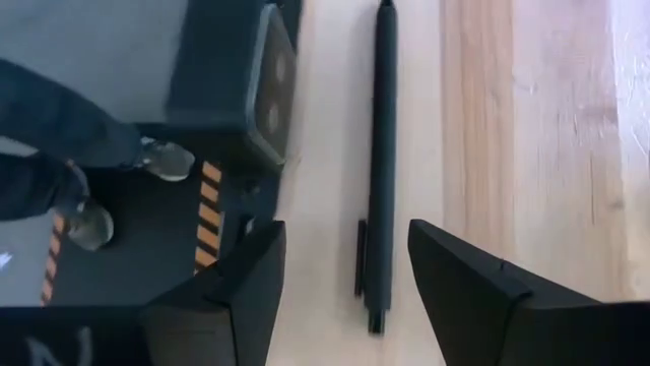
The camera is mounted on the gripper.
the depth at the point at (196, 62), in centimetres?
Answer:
9.1
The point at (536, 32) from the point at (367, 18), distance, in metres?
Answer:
0.078
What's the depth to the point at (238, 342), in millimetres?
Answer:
62
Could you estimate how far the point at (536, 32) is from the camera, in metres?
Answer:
0.151
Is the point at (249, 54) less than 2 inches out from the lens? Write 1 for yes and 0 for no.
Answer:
0
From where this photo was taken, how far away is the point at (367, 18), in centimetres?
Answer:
15.5
